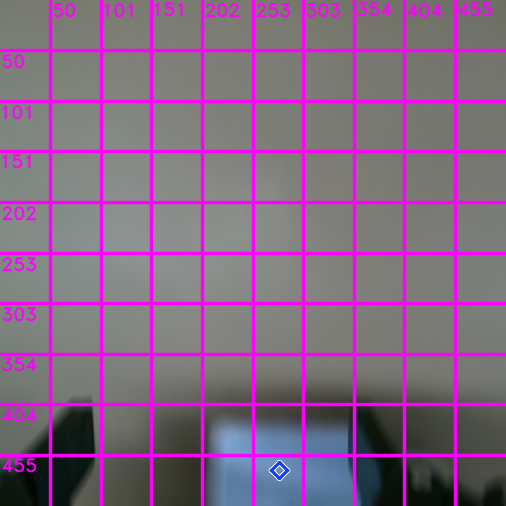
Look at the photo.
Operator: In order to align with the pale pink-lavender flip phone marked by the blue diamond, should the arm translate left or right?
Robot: Right.
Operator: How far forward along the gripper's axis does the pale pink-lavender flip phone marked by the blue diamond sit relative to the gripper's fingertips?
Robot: 18 mm.
